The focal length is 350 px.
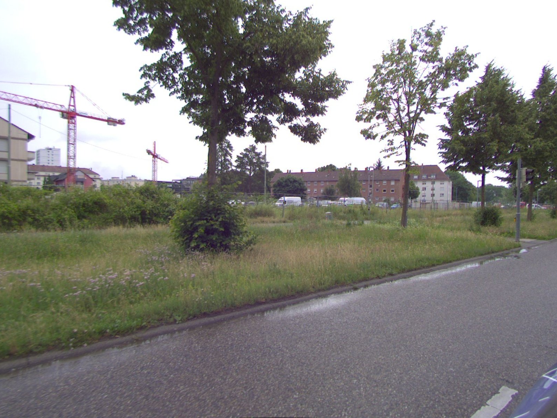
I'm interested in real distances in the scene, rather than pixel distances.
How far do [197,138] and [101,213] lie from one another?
345 inches

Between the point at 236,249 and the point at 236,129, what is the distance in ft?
12.1

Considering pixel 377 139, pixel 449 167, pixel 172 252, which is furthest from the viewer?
pixel 449 167

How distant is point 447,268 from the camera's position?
8511 millimetres

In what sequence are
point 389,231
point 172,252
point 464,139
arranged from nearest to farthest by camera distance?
point 172,252 → point 389,231 → point 464,139

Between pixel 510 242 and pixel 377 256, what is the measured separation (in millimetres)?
7565

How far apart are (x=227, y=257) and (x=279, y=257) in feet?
4.49

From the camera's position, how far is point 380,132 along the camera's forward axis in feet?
57.7

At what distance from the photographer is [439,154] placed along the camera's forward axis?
22817 millimetres

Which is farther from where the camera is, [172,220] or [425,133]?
[425,133]

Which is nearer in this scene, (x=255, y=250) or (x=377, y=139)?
(x=255, y=250)

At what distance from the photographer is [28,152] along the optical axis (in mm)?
47405

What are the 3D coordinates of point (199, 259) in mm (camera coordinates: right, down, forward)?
(-1791, 1106, 7869)

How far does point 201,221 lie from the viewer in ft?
27.9

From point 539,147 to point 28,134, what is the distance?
192 ft

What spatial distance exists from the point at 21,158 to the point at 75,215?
133ft

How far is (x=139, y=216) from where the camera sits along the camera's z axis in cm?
1724

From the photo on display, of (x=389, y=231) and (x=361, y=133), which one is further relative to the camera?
(x=361, y=133)

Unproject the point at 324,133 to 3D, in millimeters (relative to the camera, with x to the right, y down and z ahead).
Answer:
(1378, -2157, 10252)

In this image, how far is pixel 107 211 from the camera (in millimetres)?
16986

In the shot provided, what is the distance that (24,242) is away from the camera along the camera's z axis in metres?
9.91

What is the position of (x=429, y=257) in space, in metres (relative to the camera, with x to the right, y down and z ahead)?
(3.96, 1.22, 9.12)

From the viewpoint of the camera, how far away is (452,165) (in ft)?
74.3
